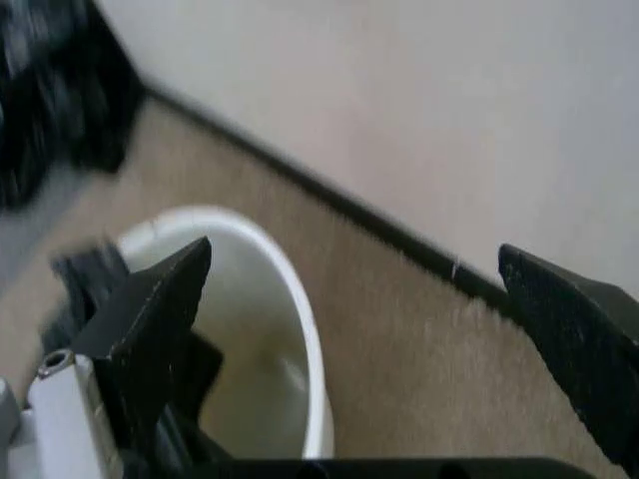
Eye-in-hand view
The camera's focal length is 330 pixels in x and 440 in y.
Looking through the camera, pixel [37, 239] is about 76.7 cm away.
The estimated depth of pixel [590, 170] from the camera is 28.2 cm.
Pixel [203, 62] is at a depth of 51.7 cm.
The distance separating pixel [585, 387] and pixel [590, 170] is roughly 27.5 cm.
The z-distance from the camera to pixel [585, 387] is 8.1 cm.
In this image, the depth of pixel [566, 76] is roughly 24.6 cm.
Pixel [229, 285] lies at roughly 37.1 cm from the camera.
